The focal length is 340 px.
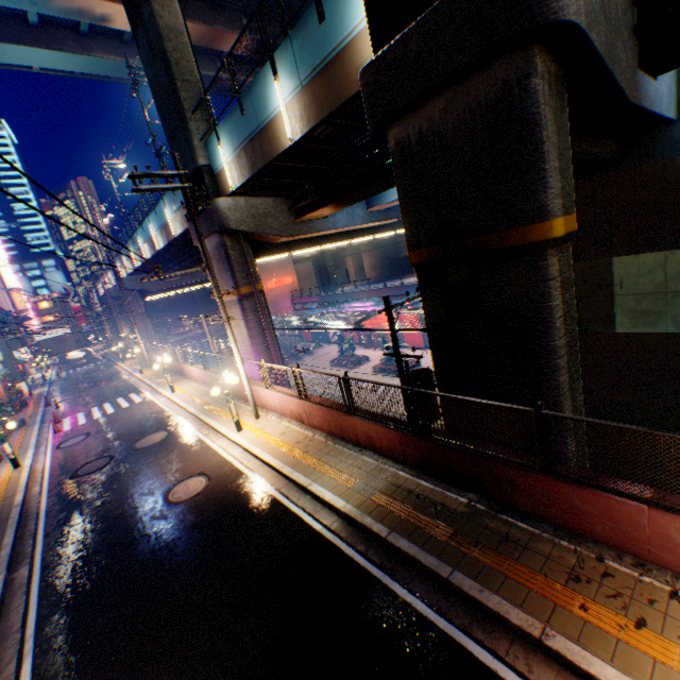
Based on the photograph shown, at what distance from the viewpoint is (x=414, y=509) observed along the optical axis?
709 centimetres

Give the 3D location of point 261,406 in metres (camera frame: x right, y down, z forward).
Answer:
(-3.38, 2.87, 14.70)

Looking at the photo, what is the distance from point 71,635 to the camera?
6.36 m

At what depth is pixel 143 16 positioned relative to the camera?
14.8m

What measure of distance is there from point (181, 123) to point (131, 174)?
22.4 feet

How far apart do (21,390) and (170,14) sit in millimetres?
28389

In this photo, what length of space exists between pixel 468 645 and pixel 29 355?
185 ft

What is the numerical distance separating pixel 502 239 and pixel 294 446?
8197mm

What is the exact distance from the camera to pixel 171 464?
475 inches

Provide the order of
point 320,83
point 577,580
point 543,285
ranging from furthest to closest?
1. point 320,83
2. point 543,285
3. point 577,580

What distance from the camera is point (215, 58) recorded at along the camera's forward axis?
29.8 m

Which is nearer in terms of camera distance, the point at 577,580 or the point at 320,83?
the point at 577,580

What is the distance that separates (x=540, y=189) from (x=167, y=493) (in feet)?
40.0

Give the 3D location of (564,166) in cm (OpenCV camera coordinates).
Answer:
(418, -323, 633)

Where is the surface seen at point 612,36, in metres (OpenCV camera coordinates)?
(4.98, -5.55, 6.22)

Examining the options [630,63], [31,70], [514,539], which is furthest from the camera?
[31,70]

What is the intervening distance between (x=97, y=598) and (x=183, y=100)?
59.4 feet

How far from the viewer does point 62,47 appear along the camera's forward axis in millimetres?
23203

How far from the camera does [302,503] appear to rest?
8430 millimetres

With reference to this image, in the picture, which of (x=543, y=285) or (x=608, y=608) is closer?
(x=608, y=608)

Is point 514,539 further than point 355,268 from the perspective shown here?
No

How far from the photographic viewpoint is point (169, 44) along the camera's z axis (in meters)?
14.8

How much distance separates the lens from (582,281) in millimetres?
14000
